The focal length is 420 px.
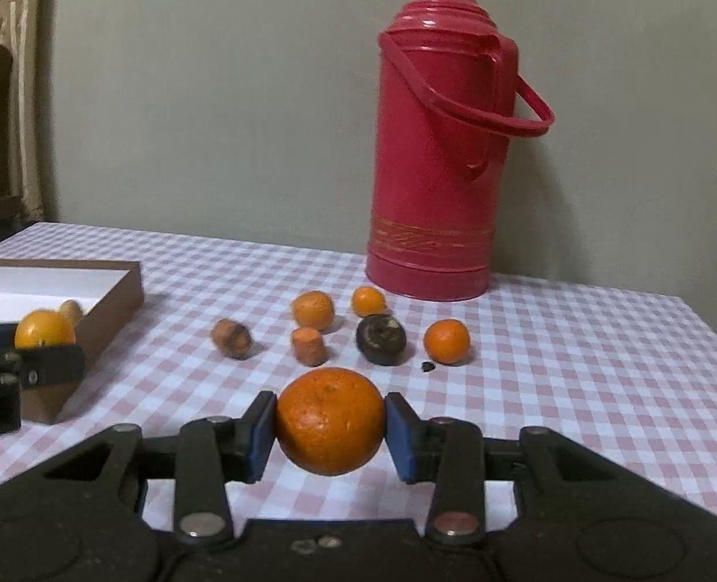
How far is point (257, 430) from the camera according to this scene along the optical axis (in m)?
0.105

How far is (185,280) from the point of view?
1.552 ft

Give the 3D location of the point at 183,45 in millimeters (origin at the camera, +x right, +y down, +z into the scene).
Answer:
(-272, -396, 565)

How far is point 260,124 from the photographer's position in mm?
592

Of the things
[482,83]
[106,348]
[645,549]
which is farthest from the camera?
[482,83]

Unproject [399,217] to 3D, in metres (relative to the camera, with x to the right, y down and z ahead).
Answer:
(0.044, -0.078, 0.453)

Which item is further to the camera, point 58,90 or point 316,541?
point 58,90

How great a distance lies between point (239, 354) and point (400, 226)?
0.720ft

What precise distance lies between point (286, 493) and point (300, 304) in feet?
0.622

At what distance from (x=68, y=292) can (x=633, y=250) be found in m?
0.735

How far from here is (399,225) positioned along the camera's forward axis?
17.88 inches

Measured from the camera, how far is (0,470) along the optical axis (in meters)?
0.181

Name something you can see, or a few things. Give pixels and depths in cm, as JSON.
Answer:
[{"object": "deeper-orange mandarin", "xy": [330, 420], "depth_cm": 12.3}, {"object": "checked worktop", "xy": [601, 370], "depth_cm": 34.5}]

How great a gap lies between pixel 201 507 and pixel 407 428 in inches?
2.38

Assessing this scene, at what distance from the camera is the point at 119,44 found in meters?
0.581

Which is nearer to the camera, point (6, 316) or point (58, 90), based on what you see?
point (6, 316)

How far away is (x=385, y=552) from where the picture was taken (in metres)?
0.052

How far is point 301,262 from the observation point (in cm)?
54.8
